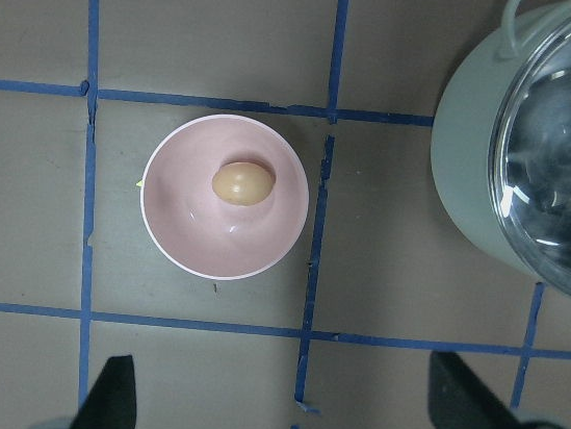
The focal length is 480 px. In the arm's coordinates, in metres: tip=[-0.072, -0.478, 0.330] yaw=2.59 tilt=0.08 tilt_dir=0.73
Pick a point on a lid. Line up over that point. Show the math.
Lid: pixel (530, 149)
Where the gripper would land: (261, 195)
Error right in the image: about 0.246 m
Error up in the image: about 0.042 m
Image right, in the arm's axes = (cos(yaw), sin(yaw)) = (cos(2.59), sin(2.59)) = (-0.852, 0.524)
Image up, in the arm's axes = (-sin(yaw), cos(yaw)) = (-0.524, -0.852)
Move = error right * image right + error up * image up = 0.246 * (-0.852, 0.524) + 0.042 * (-0.524, -0.852) = (-0.232, 0.093) m
New position = tip + move = (-0.072, -0.478) + (-0.232, 0.093) = (-0.304, -0.385) m
Distance to move = sqrt((-0.232)^2 + 0.093^2) = 0.250 m
Already lined up (within 0.02 m)? 0.250 >= 0.02, so no
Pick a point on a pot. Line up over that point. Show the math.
Pot: pixel (500, 150)
Where the gripper would land: (261, 195)
Error right in the image: about 0.175 m
Error up in the image: about 0.050 m
Image right, in the arm's axes = (cos(yaw), sin(yaw)) = (cos(2.59), sin(2.59)) = (-0.852, 0.524)
Image up, in the arm's axes = (-sin(yaw), cos(yaw)) = (-0.524, -0.852)
Move = error right * image right + error up * image up = 0.175 * (-0.852, 0.524) + 0.050 * (-0.524, -0.852) = (-0.175, 0.049) m
New position = tip + move = (-0.072, -0.478) + (-0.175, 0.049) = (-0.247, -0.429) m
Distance to move = sqrt((-0.175)^2 + 0.049^2) = 0.182 m
Already lined up (within 0.02 m)? 0.182 >= 0.02, so no
